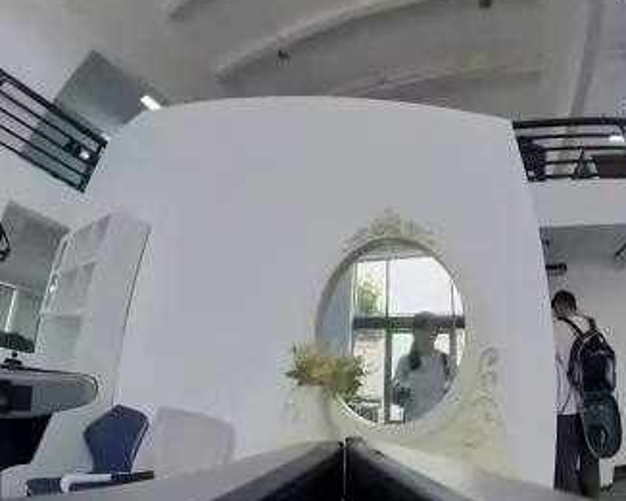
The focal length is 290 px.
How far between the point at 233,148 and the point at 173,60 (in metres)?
4.16

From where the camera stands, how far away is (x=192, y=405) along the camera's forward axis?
1033mm

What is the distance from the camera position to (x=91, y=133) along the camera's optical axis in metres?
3.23

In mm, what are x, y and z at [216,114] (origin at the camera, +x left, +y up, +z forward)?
(666, 946, 1928)

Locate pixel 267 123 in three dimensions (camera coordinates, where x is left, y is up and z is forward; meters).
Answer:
(0.246, 0.686, 1.542)

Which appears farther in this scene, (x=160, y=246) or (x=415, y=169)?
(x=160, y=246)

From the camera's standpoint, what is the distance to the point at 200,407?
1.01 metres

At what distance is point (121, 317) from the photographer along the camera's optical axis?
4.802 feet

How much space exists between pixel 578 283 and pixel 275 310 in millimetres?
3423

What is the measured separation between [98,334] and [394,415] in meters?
1.52

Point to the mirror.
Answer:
(392,334)

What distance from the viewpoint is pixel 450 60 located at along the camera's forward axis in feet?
13.41

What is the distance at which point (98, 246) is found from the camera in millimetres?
1532

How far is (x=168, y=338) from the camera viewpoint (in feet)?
4.09

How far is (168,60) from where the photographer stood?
419.9 cm

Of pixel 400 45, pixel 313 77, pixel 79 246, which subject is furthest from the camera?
pixel 313 77

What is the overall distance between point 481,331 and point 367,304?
0.34 metres

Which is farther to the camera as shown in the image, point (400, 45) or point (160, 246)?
point (400, 45)
